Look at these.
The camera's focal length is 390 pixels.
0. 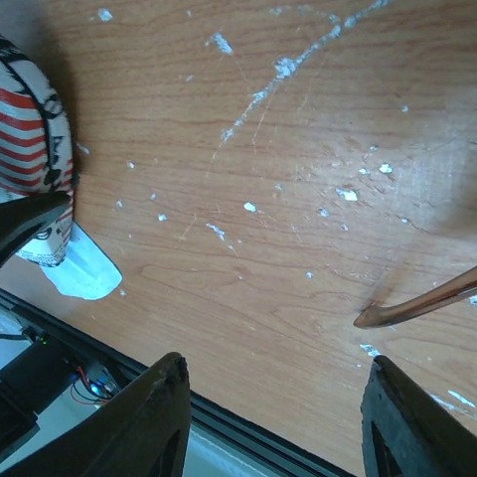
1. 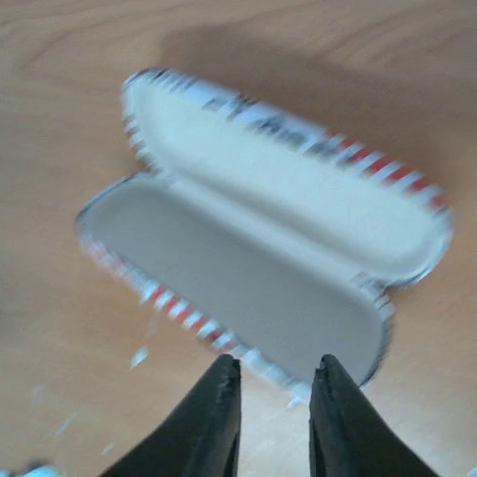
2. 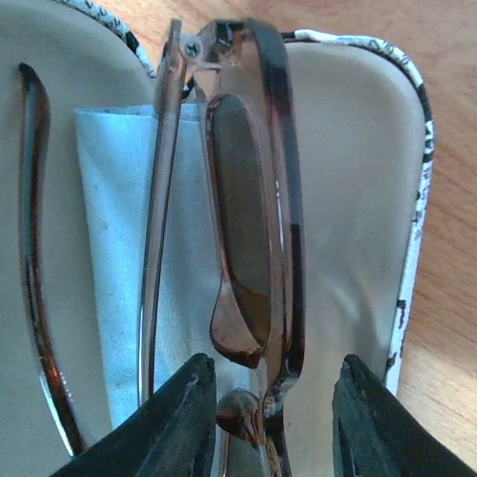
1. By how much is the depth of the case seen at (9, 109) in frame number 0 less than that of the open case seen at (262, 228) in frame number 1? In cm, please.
5.8 cm
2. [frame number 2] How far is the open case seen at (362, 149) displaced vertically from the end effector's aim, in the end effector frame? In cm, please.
up 4.8 cm
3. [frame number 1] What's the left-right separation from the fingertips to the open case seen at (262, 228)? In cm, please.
left 0.8 cm
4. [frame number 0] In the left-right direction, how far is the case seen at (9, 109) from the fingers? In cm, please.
left 9.7 cm
